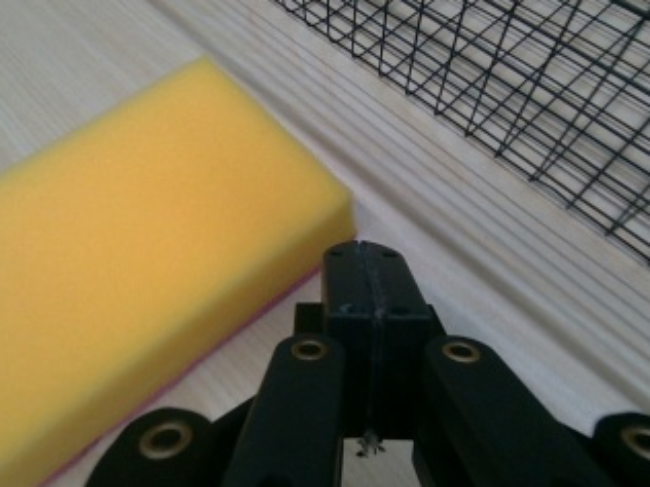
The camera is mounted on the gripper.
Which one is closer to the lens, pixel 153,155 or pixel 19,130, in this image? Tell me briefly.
Closer: pixel 153,155
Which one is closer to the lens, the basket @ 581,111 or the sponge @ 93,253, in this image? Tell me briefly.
Closer: the sponge
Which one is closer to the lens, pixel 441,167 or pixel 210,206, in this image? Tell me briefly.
Closer: pixel 210,206
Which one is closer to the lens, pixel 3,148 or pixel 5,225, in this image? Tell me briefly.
Closer: pixel 5,225
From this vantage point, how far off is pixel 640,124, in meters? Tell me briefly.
0.152 m from the camera.
